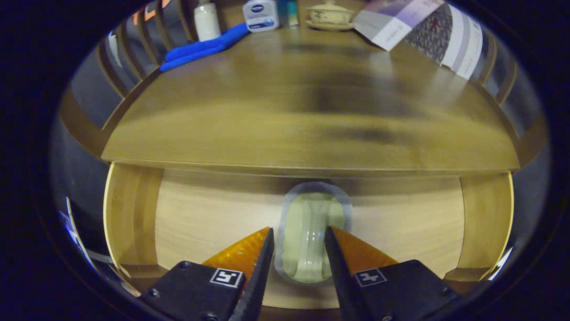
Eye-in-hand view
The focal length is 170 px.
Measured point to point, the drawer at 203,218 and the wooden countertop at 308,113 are 0.186 metres apart.
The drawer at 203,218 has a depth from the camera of 0.182 metres.
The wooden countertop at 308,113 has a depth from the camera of 0.089 metres.
